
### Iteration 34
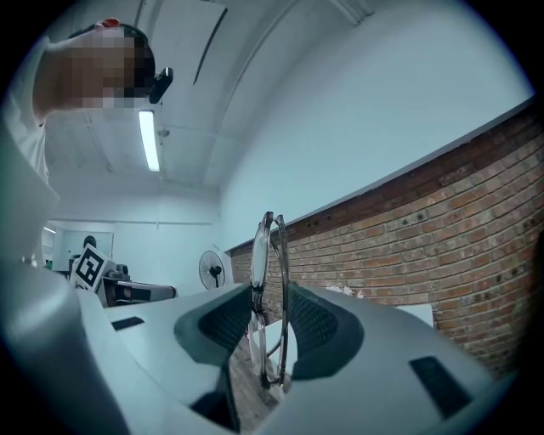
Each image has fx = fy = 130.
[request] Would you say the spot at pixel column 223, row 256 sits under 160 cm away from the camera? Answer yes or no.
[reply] No
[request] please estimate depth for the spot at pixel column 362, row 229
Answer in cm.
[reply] 67.1 cm
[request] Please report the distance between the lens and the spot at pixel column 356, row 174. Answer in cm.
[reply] 58.4 cm
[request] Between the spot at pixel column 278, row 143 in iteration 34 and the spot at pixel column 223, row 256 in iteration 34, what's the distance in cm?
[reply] 247.3 cm
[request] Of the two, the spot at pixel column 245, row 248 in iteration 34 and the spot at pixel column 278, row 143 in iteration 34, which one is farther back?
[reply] The spot at pixel column 245, row 248 in iteration 34

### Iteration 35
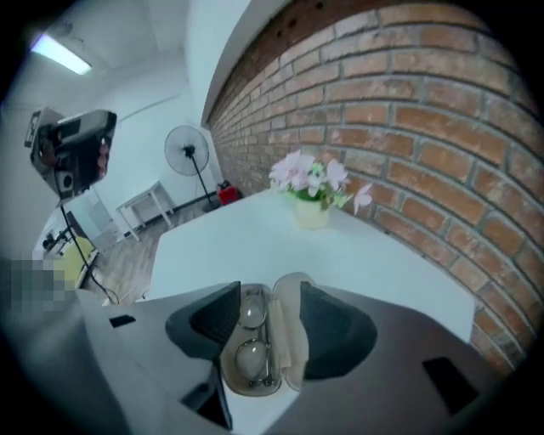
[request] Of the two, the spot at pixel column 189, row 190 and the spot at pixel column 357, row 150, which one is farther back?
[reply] The spot at pixel column 189, row 190
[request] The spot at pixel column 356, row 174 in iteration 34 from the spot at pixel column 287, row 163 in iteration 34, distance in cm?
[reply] 60.1 cm
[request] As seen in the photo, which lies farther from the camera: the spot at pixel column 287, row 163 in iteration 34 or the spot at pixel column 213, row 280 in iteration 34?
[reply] The spot at pixel column 213, row 280 in iteration 34
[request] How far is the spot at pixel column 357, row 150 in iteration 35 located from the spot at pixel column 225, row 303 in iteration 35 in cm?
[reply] 38.6 cm
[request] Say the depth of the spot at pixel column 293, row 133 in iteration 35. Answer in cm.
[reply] 42.4 cm
